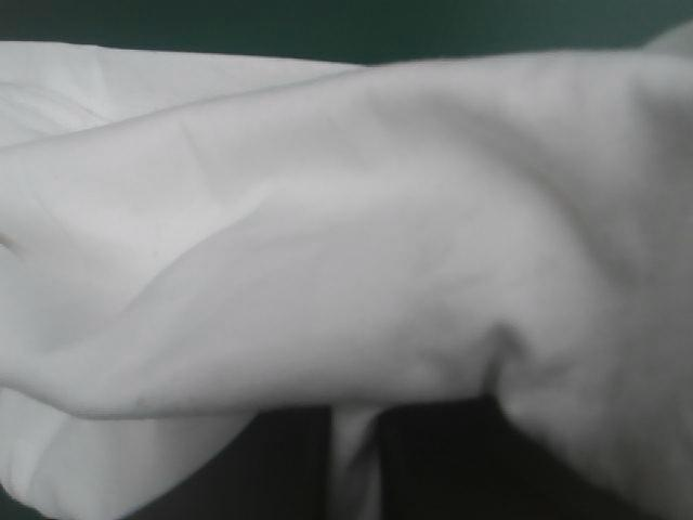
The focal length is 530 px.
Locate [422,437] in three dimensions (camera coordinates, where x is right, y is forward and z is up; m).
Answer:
(0.011, 0.079, -0.030)

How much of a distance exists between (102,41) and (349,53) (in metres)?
0.084

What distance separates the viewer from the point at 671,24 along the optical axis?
9.3 centimetres

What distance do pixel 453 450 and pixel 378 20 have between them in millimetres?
89

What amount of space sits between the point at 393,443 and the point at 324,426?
12mm

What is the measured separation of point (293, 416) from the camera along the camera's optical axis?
85 millimetres

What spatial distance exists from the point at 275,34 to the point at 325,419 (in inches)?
3.65

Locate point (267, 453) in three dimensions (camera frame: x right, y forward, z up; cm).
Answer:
(-1.1, 7.4, -3.0)

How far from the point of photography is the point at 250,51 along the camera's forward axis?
0.137 meters

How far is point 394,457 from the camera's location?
0.242 ft

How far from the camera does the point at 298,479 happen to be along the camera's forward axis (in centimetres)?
6.7

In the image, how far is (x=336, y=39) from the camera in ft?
0.409

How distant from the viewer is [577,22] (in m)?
0.100

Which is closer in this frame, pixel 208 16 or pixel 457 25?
pixel 457 25

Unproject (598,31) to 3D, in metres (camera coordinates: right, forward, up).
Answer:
(0.046, 0.098, 0.037)

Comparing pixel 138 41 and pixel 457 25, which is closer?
pixel 457 25

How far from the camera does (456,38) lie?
11.1 cm

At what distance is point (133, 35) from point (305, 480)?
0.136 meters

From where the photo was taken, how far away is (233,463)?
0.234 feet

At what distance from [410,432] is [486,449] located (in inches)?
0.43
